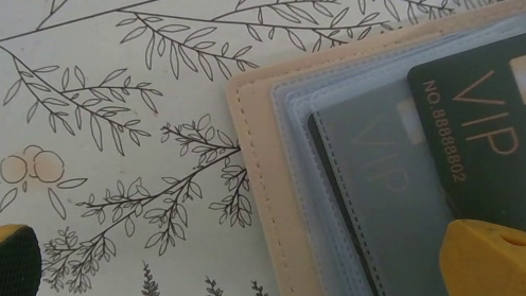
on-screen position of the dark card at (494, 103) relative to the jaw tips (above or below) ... above
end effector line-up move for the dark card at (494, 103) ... right by 6 centimeters, then up by 3 centimeters
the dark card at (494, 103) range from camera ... 10 centimeters
